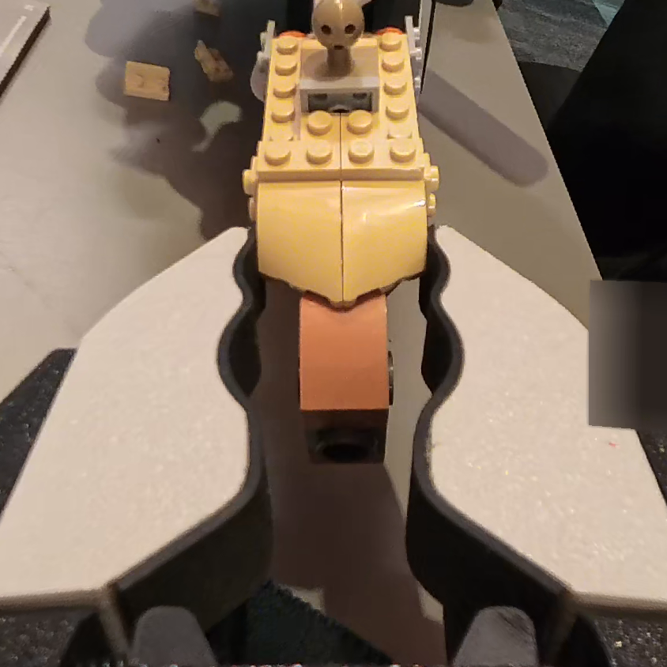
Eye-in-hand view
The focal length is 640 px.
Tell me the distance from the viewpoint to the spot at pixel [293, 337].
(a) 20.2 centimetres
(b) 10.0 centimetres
a

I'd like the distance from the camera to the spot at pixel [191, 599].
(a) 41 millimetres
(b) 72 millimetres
b

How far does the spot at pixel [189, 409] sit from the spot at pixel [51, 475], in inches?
0.7 inches

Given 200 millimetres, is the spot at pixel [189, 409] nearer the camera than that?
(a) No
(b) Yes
b

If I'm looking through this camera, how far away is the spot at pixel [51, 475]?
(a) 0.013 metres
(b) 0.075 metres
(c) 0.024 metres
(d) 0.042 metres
b

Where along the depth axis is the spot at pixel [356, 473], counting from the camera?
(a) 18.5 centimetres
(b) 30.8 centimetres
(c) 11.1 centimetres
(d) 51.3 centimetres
a

